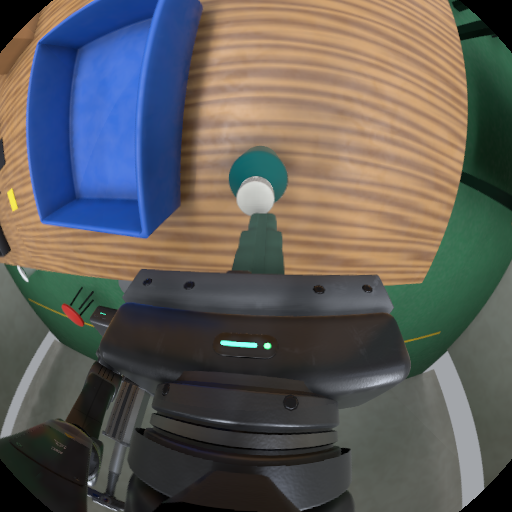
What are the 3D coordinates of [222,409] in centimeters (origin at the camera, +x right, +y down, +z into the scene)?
(-0.7, 3.2, 3.2)

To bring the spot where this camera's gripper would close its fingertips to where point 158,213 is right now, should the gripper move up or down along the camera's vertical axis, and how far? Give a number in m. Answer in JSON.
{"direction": "up", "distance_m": 0.042}

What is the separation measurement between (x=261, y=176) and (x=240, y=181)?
2.3 cm

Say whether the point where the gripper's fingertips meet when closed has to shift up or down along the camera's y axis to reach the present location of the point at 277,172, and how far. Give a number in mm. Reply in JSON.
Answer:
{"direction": "up", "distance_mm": 57}

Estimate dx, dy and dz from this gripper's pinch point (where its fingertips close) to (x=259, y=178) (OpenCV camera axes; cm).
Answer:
(-0.3, -3.6, -0.9)

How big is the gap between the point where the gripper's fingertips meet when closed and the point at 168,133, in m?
0.239

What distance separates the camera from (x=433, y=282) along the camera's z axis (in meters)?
1.448

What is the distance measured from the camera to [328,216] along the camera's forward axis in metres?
0.380

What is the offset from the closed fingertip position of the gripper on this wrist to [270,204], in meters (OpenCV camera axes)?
(0.005, -0.014, -0.010)

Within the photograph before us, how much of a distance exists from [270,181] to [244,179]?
0.024 m

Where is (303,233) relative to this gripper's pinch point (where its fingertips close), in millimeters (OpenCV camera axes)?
(94, -21, 245)

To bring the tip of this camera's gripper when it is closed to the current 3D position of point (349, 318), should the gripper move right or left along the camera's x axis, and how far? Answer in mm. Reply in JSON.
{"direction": "right", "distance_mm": 25}

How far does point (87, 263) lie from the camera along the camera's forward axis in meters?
0.503

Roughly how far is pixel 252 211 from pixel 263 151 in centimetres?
8.6

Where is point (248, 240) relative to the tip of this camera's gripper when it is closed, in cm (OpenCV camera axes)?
(-1.1, 1.7, -4.0)

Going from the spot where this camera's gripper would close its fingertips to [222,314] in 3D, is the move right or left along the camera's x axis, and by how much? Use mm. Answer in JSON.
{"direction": "left", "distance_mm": 18}

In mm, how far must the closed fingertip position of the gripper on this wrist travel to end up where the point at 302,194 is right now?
233

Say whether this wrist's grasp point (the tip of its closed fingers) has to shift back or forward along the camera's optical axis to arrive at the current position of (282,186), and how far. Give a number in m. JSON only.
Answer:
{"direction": "forward", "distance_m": 0.037}

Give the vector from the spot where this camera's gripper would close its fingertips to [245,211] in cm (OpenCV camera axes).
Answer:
(-1.5, -0.9, -0.6)

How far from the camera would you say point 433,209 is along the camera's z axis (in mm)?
337
